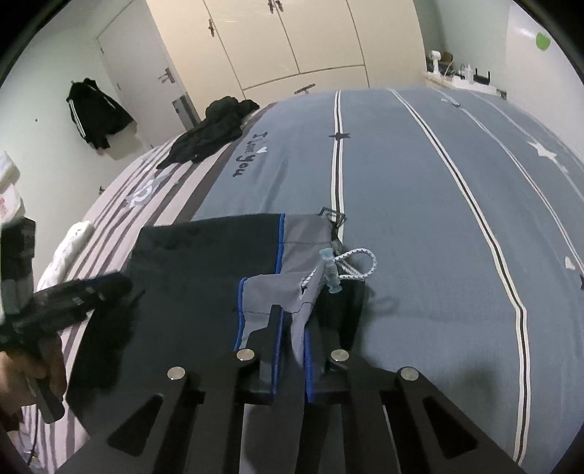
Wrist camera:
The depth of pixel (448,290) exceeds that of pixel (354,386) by 3.8 in.
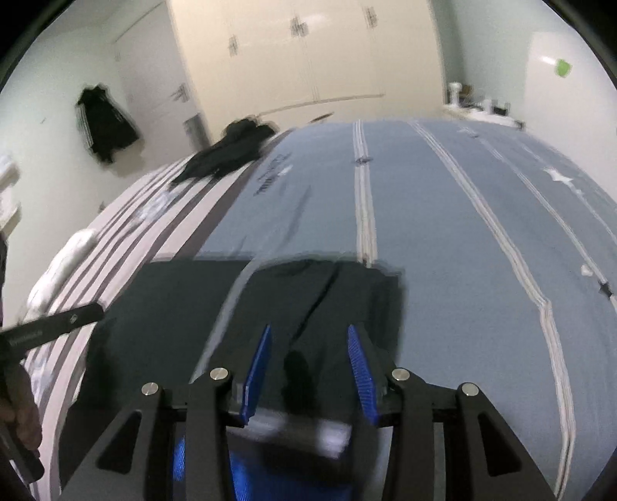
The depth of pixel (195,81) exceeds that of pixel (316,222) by 30.5 in.
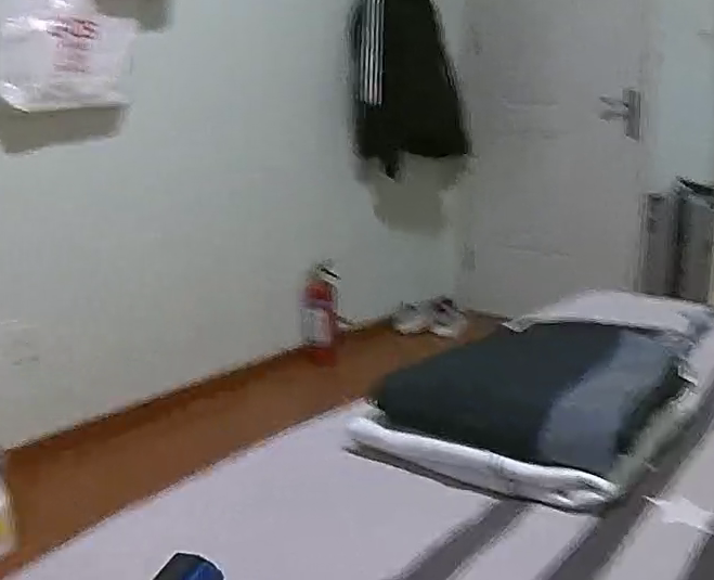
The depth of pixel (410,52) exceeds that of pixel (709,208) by 22.3 in.
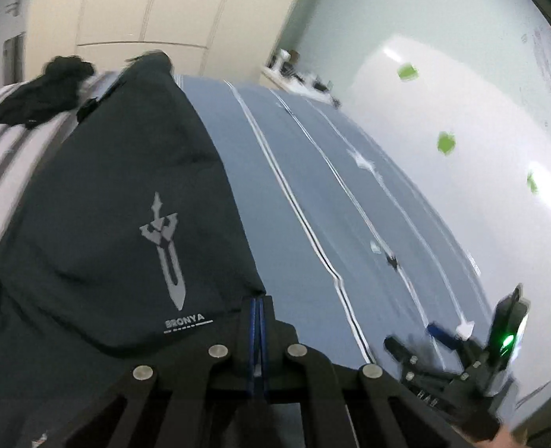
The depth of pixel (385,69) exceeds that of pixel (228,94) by 5.4 in.
